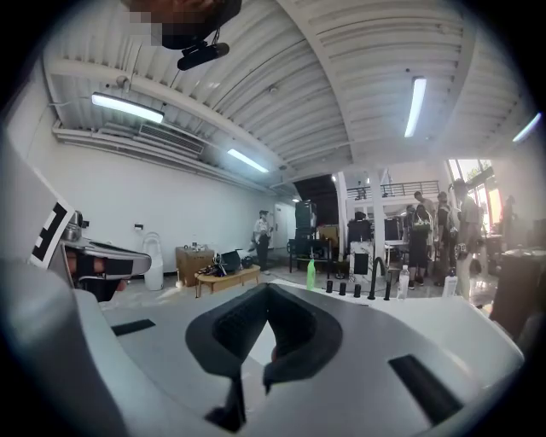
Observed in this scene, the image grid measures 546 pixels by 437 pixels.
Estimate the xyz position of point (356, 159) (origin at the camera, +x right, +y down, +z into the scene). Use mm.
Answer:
(2042, -1447, 2554)

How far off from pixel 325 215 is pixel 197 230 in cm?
394.0

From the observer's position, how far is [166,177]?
2.315 meters

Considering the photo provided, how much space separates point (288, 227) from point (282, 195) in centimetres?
164.5

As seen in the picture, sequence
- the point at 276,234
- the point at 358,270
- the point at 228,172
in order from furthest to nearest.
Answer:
1. the point at 276,234
2. the point at 228,172
3. the point at 358,270

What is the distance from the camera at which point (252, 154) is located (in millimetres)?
2860

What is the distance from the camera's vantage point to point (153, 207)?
211.9cm

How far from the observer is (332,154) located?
2.725 meters

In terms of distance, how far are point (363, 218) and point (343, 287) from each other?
2.810 metres

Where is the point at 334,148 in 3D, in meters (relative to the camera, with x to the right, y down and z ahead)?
(1.455, -1.619, 2.493)

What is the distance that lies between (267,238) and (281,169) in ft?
5.591

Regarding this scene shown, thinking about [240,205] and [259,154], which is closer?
[259,154]

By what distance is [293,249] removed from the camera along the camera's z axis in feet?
10.702

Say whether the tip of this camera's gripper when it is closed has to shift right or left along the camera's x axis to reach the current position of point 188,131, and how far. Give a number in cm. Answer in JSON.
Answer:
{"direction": "left", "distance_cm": 148.1}

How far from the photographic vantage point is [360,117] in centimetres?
151.0

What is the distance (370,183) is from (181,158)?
13.737ft

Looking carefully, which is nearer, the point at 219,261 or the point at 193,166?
the point at 219,261

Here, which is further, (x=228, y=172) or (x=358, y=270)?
(x=228, y=172)

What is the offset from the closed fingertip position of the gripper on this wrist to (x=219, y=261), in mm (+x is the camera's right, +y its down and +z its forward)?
(-623, 467, 1410)

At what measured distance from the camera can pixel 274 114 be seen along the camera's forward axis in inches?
67.70

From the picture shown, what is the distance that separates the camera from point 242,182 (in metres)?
3.580

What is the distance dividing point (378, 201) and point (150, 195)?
488.7cm

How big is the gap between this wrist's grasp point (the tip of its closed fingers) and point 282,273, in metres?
3.110

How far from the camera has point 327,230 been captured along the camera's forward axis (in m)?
3.043

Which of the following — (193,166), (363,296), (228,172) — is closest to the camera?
(363,296)

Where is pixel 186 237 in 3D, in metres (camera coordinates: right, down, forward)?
(-1.909, 0.401, 2.635)

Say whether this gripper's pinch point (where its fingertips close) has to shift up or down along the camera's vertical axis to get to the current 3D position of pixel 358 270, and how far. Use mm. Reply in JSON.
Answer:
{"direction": "down", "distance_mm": 945}
